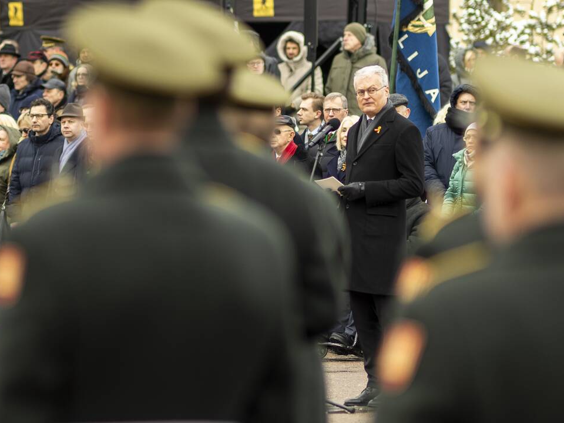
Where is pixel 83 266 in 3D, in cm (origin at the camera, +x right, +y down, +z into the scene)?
(-35, 10, 432)

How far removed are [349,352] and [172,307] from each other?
14.1 meters

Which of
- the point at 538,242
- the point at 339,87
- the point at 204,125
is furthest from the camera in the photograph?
the point at 339,87

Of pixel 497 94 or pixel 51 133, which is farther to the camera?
pixel 51 133

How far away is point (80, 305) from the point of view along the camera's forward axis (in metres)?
4.29

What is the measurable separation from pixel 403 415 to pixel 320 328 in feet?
10.6

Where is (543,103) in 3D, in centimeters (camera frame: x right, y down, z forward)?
(42, -17, 390)

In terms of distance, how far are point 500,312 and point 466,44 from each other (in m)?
36.9

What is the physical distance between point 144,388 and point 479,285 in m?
0.90

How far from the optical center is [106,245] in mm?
4367

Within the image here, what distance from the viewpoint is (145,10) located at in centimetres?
526

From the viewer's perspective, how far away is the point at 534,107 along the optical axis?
388cm

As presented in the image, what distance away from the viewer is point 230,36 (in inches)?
252

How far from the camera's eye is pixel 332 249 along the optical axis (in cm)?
765

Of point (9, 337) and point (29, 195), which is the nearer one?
point (9, 337)

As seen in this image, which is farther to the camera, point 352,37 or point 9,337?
point 352,37

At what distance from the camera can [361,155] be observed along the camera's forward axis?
48.0 feet

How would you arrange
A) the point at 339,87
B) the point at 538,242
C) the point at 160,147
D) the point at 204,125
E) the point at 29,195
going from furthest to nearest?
the point at 339,87, the point at 29,195, the point at 204,125, the point at 160,147, the point at 538,242

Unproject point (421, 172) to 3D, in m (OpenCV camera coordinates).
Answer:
(0.83, -0.23, 14.47)

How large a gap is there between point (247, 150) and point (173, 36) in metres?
2.59

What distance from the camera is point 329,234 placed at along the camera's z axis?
7488 mm

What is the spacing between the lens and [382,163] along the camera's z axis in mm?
14516

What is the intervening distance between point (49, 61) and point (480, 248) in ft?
76.3
